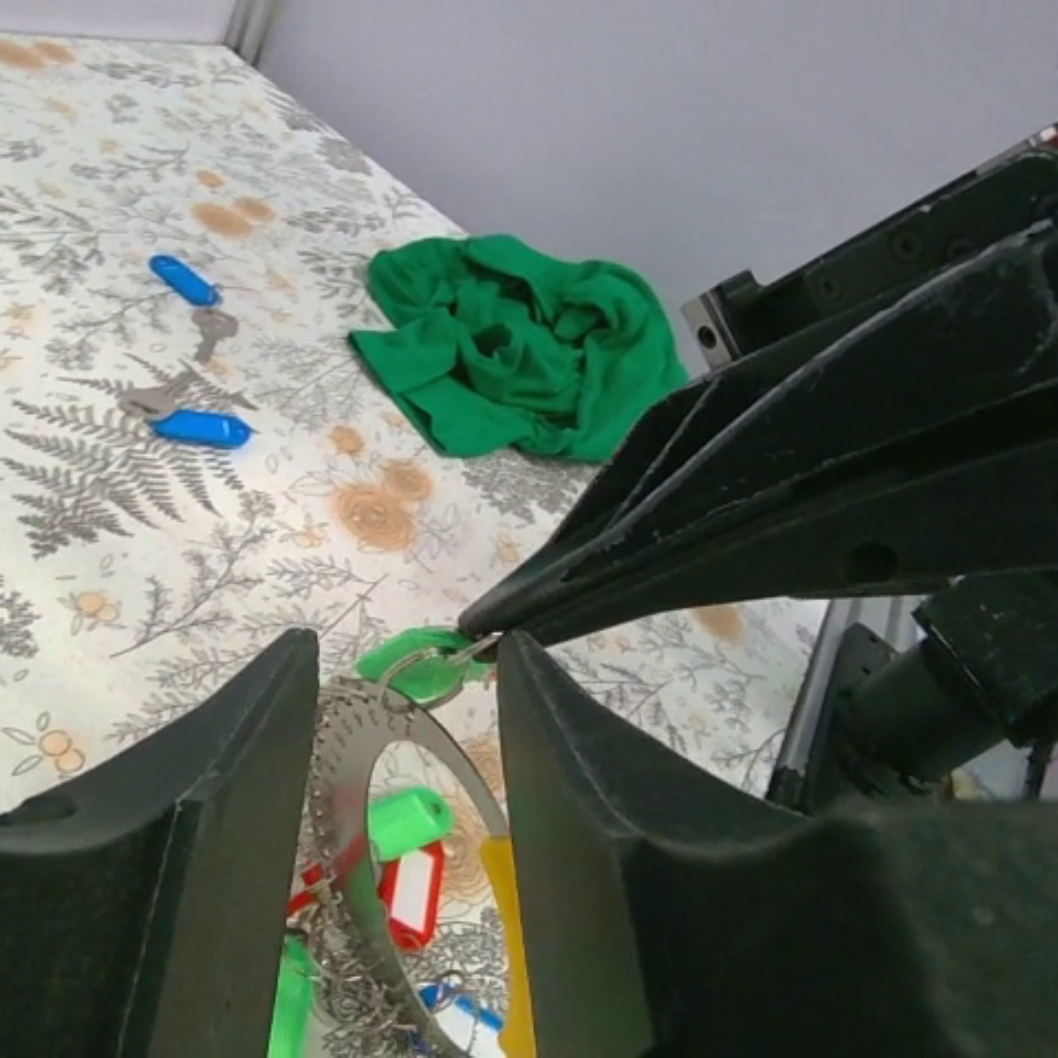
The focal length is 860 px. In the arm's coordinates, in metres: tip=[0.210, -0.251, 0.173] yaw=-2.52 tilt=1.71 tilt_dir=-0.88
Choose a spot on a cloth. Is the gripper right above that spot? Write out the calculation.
Cloth: pixel (521, 344)
Where the gripper would land: (161, 986)
Error right in the picture ≈ 0.124 m
Error up in the picture ≈ 0.379 m
Picture right, in the arm's axes = (cos(yaw), sin(yaw)) = (cos(-2.52), sin(-2.52)) = (-0.813, -0.582)
Picture up, in the arm's axes = (-sin(yaw), cos(yaw)) = (0.582, -0.813)
Move = error right × picture right + error up × picture up = 0.124 × (-0.813, -0.582) + 0.379 × (0.582, -0.813) = (0.120, -0.380) m
Target = tip + move = (0.210, -0.251) + (0.120, -0.380) = (0.330, -0.631) m
Distance to move = √(0.120² + (-0.380)²) = 0.398 m
Lined up (within 0.02 m)? 0.398 ≥ 0.02, so no
